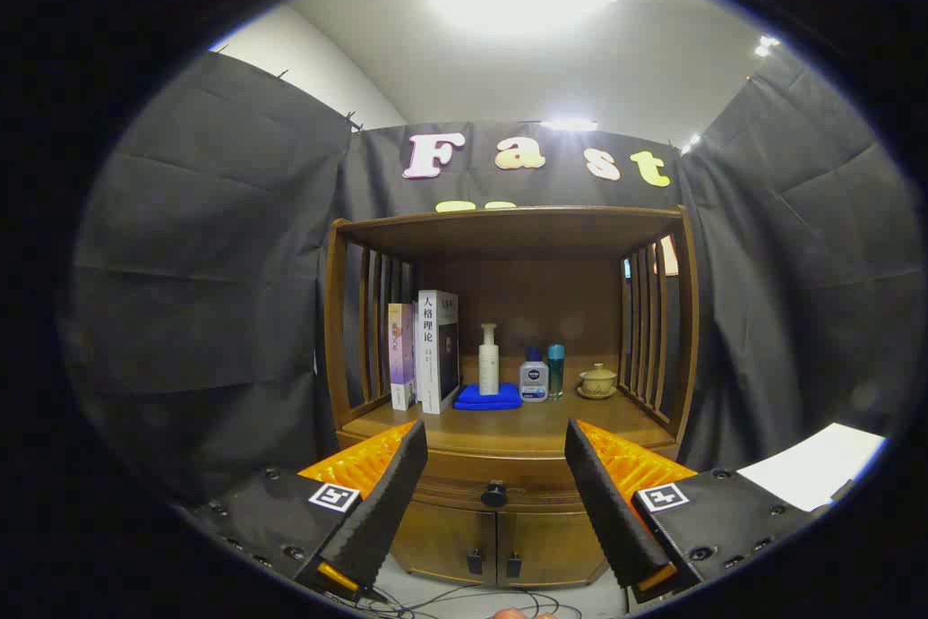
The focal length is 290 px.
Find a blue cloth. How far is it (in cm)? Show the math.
Position in the image: (505, 400)
Endpoints: (457, 398), (519, 395)
Size in pixels = √((519 − 457)² + (398 − 395)²) = 62 px
Real size ≈ 12.4 cm
Depth = focal length × real size ÷ size in pixels = 290 × 12.4 ÷ 62 = 58.0 cm
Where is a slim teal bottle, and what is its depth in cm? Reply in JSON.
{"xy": [556, 351], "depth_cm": 60.4}
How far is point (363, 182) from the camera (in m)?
1.270
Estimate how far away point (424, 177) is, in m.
1.361
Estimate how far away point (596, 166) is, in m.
1.371
